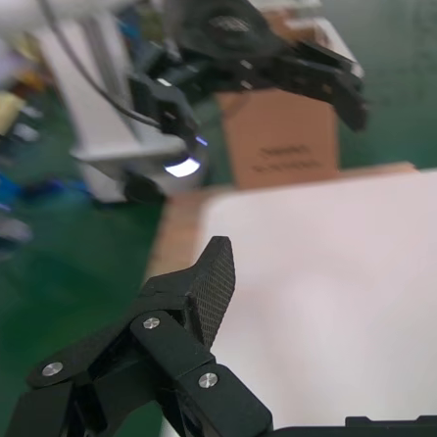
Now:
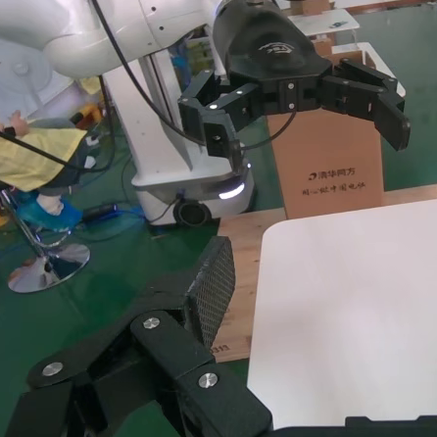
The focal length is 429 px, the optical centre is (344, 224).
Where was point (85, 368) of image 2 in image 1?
on the gripper
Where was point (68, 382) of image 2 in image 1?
on the gripper
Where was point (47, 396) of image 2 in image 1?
on the gripper
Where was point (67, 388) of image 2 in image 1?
on the gripper
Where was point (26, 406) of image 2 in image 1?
on the gripper
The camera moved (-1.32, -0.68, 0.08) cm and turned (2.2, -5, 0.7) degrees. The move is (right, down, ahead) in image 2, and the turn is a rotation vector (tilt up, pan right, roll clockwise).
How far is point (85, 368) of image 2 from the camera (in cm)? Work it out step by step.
Match in image 1: it moves with the camera, so can't triangulate
Depth ~ 8.7 cm
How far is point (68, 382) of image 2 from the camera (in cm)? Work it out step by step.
Match in image 1: it moves with the camera, so can't triangulate
Depth ~ 8.2 cm
